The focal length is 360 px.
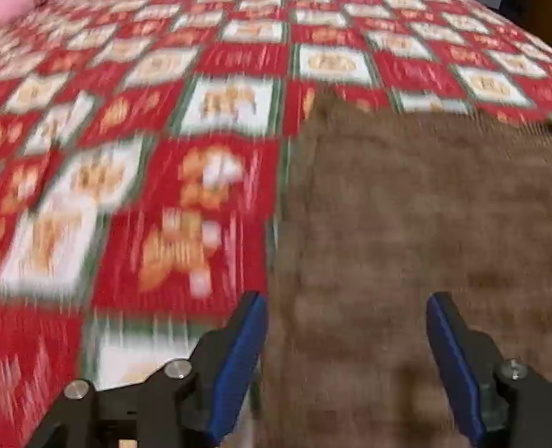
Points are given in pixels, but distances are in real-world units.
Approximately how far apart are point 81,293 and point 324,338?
0.429 feet

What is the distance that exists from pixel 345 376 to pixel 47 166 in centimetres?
27.7

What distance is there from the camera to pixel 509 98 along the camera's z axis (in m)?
0.33

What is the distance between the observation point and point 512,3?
9.455 ft

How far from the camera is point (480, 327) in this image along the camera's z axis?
14.9cm

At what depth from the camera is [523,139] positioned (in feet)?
0.85

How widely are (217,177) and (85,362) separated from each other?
0.14 metres

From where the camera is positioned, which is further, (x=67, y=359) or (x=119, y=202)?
(x=119, y=202)

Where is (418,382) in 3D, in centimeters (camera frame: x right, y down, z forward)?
(5.9, 7.0, 13.8)

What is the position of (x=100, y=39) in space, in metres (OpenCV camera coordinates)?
(-0.298, -0.285, 0.482)

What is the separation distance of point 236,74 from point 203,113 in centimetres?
7.5

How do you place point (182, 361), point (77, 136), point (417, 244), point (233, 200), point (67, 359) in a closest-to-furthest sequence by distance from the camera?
point (182, 361) → point (67, 359) → point (417, 244) → point (233, 200) → point (77, 136)

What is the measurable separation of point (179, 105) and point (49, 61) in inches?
13.48

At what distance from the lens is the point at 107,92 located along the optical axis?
34.2 centimetres

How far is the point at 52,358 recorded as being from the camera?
0.491ft

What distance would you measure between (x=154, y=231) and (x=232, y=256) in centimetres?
5.2

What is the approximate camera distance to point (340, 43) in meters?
0.41

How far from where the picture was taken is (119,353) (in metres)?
0.15

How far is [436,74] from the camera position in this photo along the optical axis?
0.36m

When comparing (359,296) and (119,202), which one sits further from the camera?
(119,202)

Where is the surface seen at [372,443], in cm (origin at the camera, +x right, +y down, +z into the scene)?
(3.4, 8.8, 12.2)

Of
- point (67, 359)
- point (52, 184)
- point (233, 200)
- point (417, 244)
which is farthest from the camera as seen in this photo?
point (52, 184)

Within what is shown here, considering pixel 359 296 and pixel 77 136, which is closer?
pixel 359 296
